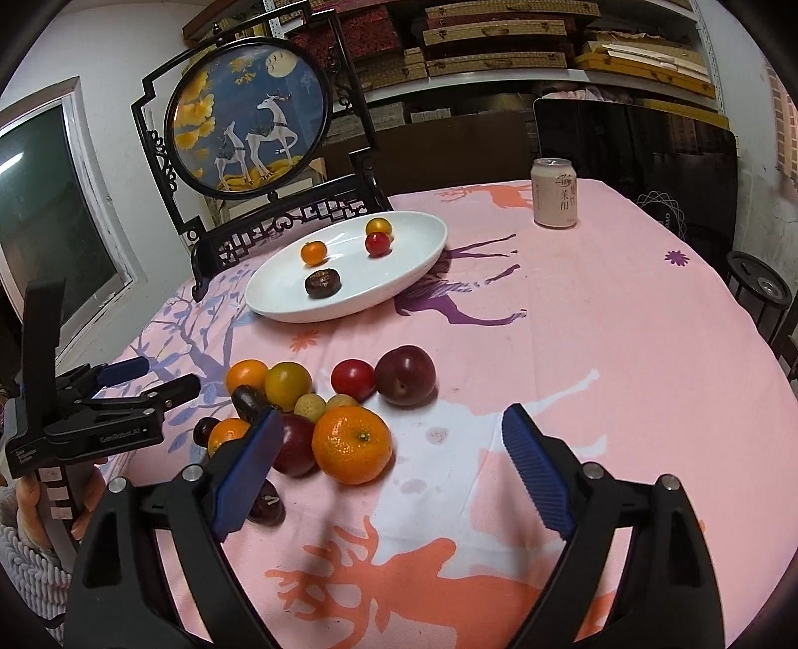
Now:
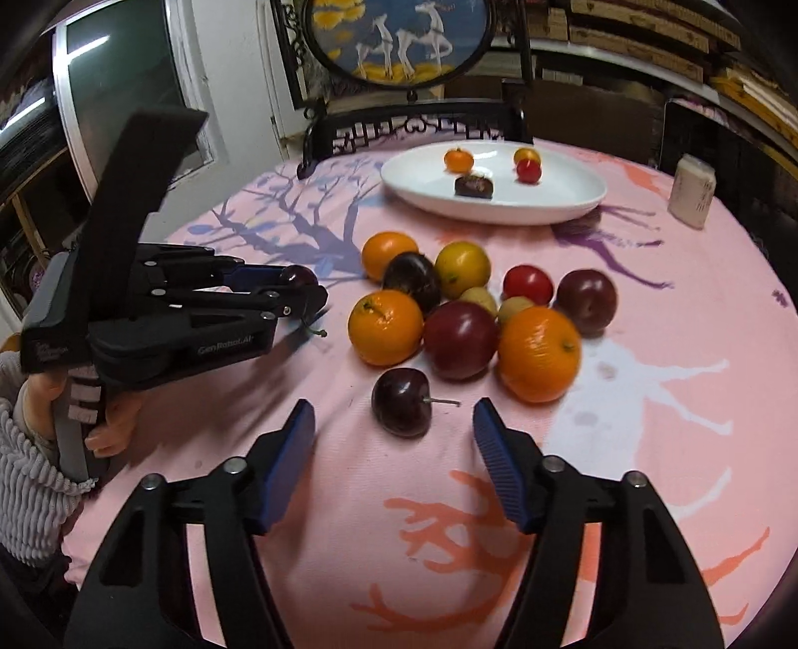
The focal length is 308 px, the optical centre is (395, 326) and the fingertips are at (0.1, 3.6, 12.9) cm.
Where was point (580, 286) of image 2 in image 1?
[387, 370]
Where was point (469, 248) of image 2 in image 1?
[286, 367]
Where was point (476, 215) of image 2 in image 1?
[319, 316]
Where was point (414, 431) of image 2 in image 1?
[271, 520]
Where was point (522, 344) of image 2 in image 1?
[325, 445]
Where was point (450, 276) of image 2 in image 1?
[274, 398]
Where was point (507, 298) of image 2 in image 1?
[333, 396]
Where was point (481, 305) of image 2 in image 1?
[304, 413]
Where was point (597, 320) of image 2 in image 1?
[414, 394]
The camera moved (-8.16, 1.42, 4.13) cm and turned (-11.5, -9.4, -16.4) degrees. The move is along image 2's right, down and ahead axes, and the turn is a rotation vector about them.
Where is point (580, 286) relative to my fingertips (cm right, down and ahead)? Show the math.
Match in image 1: (387, 370)
Lens distortion: too large to triangulate
Depth by eye ~ 15.3 cm
Right of the camera ~ 10.7 cm
Down from the camera ~ -2.3 cm
From the fingertips = (right, down, depth) - fingertips = (10.7, -2.3, 15.3) - (0.1, 3.6, 12.9) = (10.6, -5.9, 2.4) cm
If I closed now, would that point be between the fingertips? no
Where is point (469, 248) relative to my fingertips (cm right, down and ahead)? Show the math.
Match in image 1: (286, 367)
Lens distortion: small
Corrected for the turn = (286, 367) rotated by (11.5, 9.4, 16.4) degrees = (341, 281)
Disparity in x = 341 - 469 = -128 px
Pixels from centre = 341 - 395 = -54 px
Depth = (focal length * move right - pixels from centre * move ahead) / disparity = (308 * (-8.16) - (-54) * 4.13) / (-128) = (-2513.28 - (-223.02)) / (-128) = -2290.26 / (-128) = 17.9 cm
Right of the camera ~ 4.5 cm
Down from the camera ~ -4.7 cm
From the fingertips = (right, down, depth) - fingertips = (4.5, -4.7, 17.9) - (0.1, 3.6, 12.9) = (4.4, -8.3, 5.0) cm
If I closed now, would that point be between the fingertips? no
